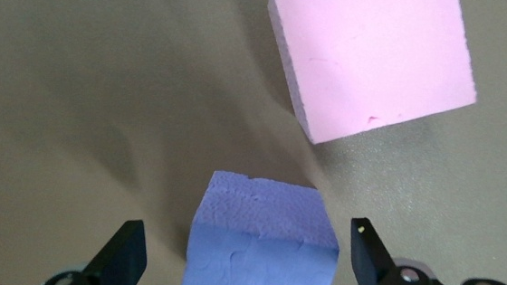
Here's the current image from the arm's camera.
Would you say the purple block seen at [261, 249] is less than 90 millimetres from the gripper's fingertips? Yes.
